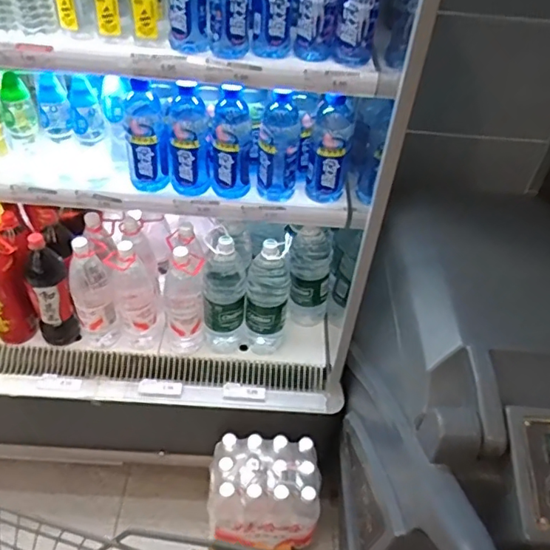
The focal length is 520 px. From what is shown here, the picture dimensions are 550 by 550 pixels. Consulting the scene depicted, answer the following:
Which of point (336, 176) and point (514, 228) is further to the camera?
point (514, 228)

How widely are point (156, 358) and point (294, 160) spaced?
610 mm

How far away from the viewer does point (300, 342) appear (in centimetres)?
142.9

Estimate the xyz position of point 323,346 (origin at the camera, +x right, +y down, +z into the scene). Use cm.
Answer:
(13.0, 19.2, 140.6)

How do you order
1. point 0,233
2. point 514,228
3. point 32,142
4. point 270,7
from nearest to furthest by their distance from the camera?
point 270,7
point 32,142
point 0,233
point 514,228

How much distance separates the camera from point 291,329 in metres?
1.448

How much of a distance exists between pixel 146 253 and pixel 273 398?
1.570 ft

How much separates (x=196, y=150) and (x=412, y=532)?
803 mm

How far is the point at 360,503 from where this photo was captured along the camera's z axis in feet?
3.307

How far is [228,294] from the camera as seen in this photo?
1.265 meters

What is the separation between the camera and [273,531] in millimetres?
1221

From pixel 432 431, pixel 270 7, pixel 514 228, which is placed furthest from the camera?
pixel 514 228

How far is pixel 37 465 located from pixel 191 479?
47.1cm

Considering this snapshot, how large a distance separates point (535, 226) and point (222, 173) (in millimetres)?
809

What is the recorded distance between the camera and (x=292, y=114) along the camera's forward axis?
1.058 m

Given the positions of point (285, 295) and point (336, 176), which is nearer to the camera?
point (336, 176)

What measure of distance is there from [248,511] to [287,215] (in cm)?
67.8

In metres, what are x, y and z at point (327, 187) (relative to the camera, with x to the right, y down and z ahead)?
(0.116, -0.194, 1.158)

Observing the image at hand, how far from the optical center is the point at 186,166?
3.629 feet

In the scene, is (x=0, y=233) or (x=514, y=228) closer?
(x=0, y=233)

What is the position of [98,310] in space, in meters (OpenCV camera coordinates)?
(-0.426, 0.085, 1.262)

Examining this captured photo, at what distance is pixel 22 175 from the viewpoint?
3.802ft

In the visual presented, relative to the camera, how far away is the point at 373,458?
3.342 feet
